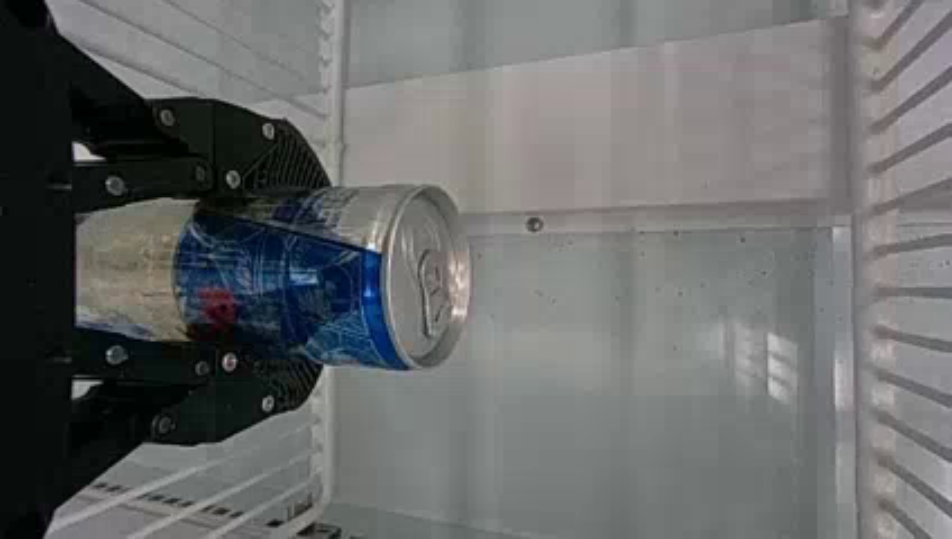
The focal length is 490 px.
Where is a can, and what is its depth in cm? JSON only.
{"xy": [319, 275], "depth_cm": 12.5}
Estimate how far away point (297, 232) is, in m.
0.131
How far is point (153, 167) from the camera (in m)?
0.116
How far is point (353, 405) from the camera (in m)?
0.319
